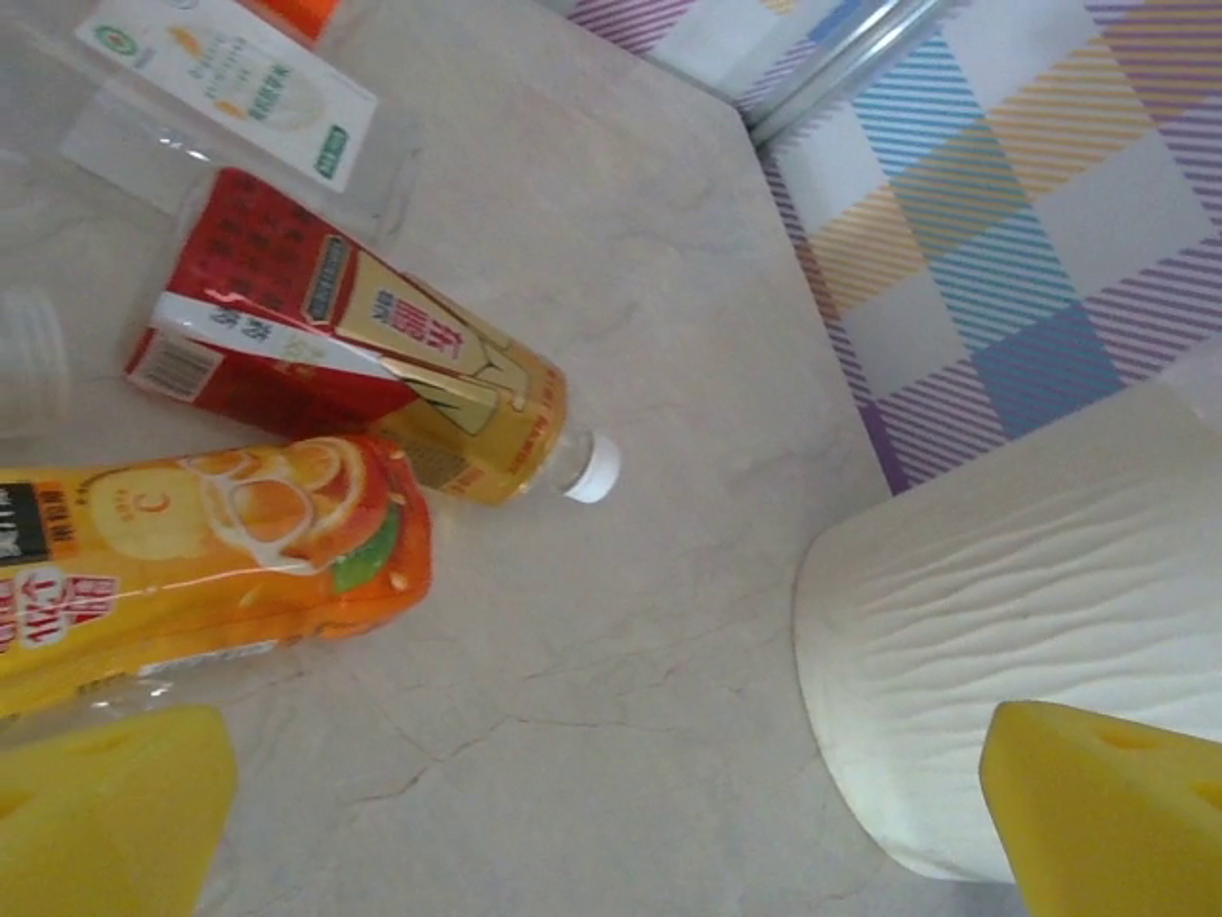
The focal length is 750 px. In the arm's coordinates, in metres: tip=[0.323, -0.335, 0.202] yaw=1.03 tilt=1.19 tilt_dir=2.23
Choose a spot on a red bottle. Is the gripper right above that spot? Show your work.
Red bottle: pixel (325, 354)
Spot straight below the gripper: (170, 862)
Offset right in the picture ≈ -0.012 m (measured parallel to the ground, though from here the point appears right of the landing spot)
Offset up in the picture ≈ 0.131 m
Picture right, in the arm's axes = (cos(yaw), sin(yaw)) = (cos(1.03), sin(1.03)) = (0.515, 0.857)
Picture up, in the arm's axes = (-sin(yaw), cos(yaw)) = (-0.857, 0.515)
Move = offset right × picture right + offset up × picture up = -0.012 × (0.515, 0.857) + 0.131 × (-0.857, 0.515) = (-0.118, 0.057) m
Target = tip + move = (0.323, -0.335) + (-0.118, 0.057) = (0.205, -0.278) m
Length of the move = √((-0.118)² + 0.057²) = 0.131 m
Lined up (within 0.02 m)? 0.131 ≥ 0.02, so no
